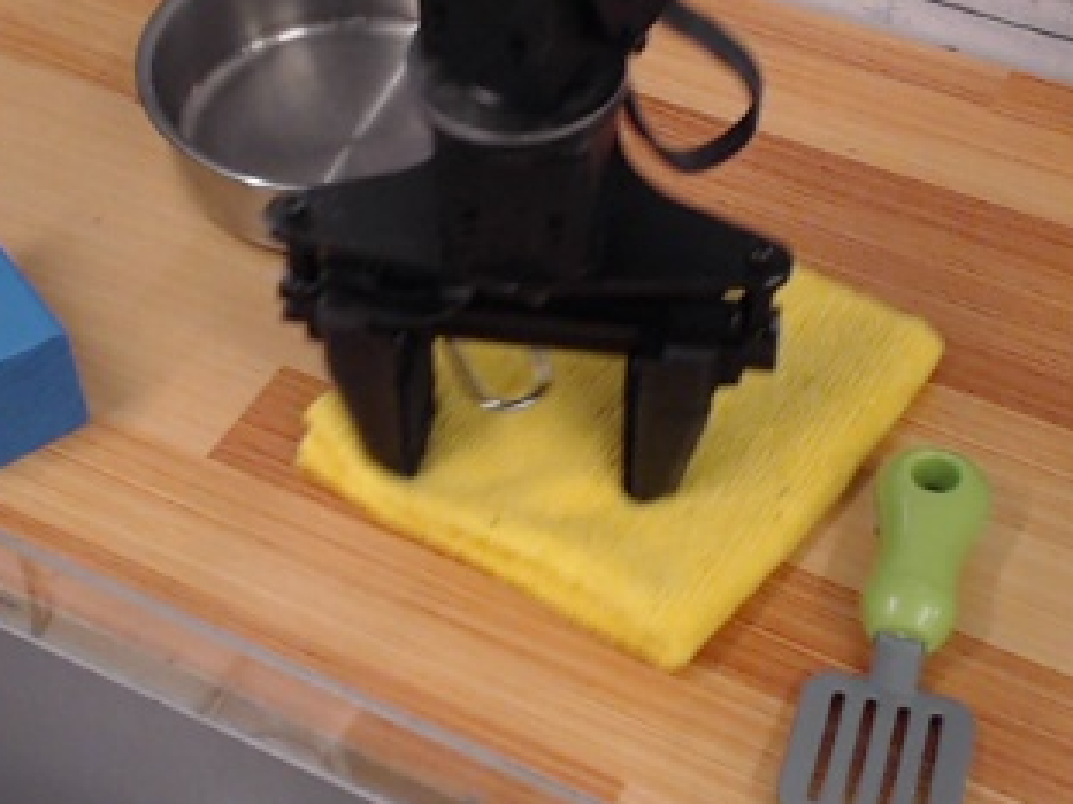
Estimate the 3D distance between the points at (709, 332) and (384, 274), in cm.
6.7
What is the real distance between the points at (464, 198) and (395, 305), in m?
0.041
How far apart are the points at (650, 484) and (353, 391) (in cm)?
6.6
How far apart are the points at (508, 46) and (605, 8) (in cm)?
2.0
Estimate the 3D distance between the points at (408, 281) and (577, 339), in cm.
3.7
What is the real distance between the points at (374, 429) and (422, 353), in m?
0.022
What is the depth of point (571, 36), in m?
0.360
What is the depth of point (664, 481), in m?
0.442
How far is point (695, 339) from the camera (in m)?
0.412
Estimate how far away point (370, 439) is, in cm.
44.7
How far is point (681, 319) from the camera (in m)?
0.414
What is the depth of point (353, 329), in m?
0.419
